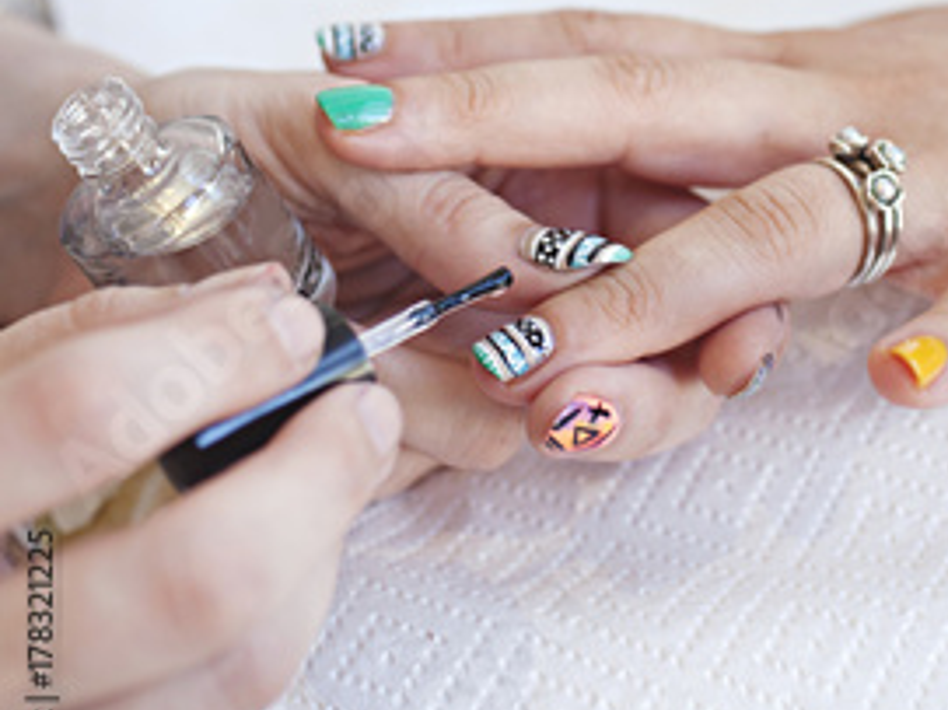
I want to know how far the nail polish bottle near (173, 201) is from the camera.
Approximately 39.6 centimetres.
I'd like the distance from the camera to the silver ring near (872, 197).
Somewhere near 42.6 centimetres.
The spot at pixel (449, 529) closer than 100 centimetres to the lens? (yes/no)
Yes
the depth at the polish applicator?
36.9 centimetres or so.
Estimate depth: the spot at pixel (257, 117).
It's about 43.3 centimetres away.
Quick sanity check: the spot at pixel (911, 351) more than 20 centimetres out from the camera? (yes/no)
Yes
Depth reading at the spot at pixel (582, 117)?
42.9 centimetres from the camera.
